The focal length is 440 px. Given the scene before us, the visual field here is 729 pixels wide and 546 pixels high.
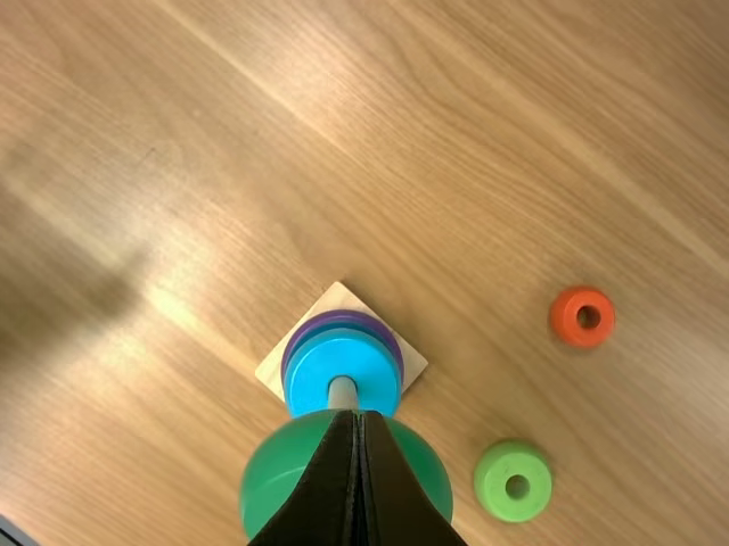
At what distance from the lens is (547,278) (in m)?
0.32

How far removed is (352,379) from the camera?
9.41 inches

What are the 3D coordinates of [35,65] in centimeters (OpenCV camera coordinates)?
(-22.4, -14.6, 30.4)

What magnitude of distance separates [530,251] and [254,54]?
24.4 cm

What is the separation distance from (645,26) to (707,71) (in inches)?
2.30

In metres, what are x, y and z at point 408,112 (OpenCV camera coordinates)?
(0.037, -0.118, 0.318)

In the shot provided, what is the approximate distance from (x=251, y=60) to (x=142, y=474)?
11.85 inches

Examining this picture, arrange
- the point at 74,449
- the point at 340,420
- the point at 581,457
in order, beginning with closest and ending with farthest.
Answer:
the point at 340,420, the point at 74,449, the point at 581,457

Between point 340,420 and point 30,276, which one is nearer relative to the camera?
point 340,420

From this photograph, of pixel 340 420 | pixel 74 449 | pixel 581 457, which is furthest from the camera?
pixel 581 457

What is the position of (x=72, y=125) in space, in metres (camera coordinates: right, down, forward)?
(-0.199, -0.105, 0.305)

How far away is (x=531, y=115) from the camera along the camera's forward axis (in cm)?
32.3

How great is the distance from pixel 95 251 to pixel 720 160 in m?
0.46

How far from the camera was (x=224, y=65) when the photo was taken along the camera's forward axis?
0.31 m

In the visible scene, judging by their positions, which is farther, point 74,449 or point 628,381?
point 628,381

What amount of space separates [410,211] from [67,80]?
257 millimetres

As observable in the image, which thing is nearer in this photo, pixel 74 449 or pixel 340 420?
pixel 340 420

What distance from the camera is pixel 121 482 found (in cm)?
30.3

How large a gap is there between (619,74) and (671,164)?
7.8cm

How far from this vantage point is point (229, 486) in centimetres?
30.7

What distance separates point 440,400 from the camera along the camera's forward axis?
31.6 cm

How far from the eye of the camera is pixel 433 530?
5.2 centimetres

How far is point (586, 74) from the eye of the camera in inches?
12.83
